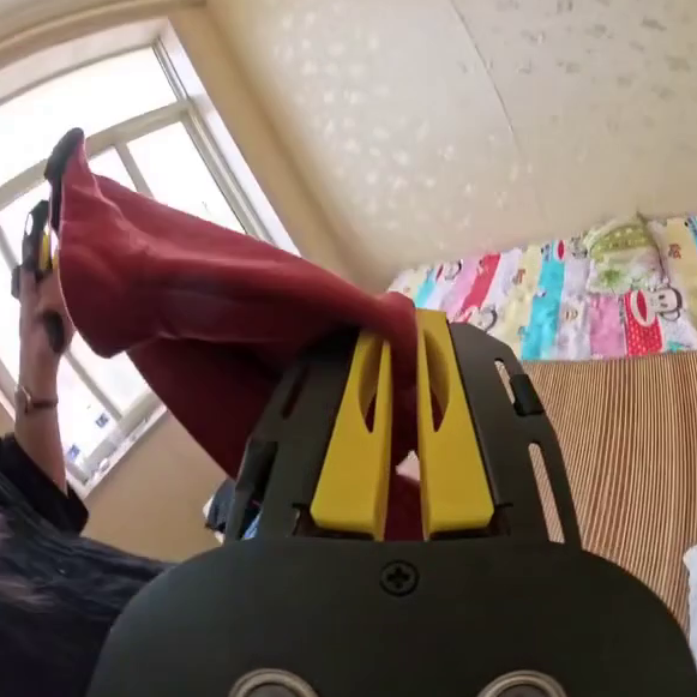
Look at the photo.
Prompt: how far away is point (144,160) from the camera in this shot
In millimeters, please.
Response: 1599 mm.

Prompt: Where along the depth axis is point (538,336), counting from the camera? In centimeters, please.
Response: 96.2 cm.

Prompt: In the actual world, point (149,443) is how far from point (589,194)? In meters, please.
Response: 2.310 m.

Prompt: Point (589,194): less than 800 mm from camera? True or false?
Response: False.

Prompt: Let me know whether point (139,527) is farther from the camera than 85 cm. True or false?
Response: True.

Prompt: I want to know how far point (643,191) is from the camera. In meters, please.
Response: 0.913 m.

